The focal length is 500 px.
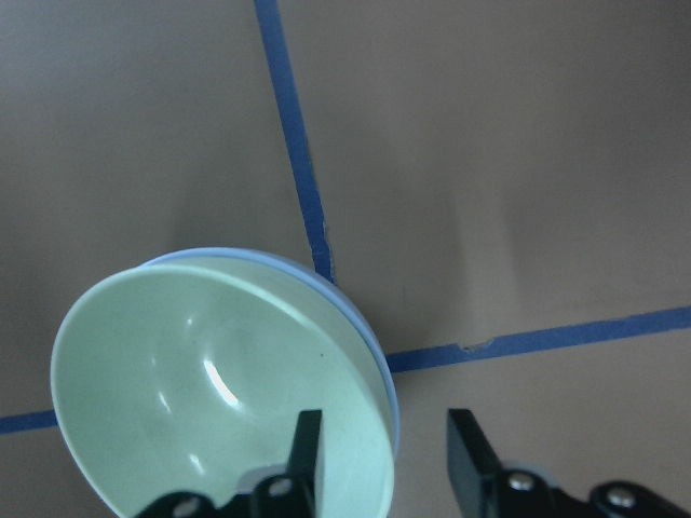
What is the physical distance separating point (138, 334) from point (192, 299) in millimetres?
27

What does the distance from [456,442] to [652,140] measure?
0.502 ft

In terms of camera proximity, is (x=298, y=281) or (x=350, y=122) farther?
(x=350, y=122)

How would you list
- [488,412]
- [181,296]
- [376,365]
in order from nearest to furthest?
[376,365]
[181,296]
[488,412]

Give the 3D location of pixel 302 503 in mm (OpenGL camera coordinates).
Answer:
(-10, -52, -107)

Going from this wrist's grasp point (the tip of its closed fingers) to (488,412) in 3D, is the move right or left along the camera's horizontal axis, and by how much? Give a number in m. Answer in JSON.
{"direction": "right", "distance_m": 0.056}

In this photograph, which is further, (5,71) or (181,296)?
(5,71)

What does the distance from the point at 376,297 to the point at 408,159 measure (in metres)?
0.066

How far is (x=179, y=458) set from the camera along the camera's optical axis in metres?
0.229

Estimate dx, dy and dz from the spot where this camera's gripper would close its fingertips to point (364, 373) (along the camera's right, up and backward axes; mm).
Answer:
(-6, 17, -18)

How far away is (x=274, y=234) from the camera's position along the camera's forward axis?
24.0 cm

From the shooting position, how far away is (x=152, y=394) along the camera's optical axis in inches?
8.98

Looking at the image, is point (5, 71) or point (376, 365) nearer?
point (376, 365)

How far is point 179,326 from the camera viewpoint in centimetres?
22.9

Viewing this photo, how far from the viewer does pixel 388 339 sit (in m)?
0.241

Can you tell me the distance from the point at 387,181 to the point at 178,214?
0.338 feet

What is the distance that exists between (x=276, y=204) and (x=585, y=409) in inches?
6.82

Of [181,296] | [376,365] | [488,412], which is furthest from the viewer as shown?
[488,412]

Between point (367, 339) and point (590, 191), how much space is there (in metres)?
0.114

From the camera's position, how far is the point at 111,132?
243 millimetres

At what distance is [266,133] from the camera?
0.231m

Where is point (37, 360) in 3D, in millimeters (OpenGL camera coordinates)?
(-171, -56, -275)

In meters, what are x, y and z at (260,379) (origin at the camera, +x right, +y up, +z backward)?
(-0.042, -0.058, -0.241)

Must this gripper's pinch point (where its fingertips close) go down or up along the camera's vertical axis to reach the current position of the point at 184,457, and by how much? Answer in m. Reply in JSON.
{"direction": "down", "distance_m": 0.033}

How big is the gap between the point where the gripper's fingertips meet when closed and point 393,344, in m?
0.083

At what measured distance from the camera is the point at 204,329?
0.236 m

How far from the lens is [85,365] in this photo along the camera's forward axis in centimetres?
20.4
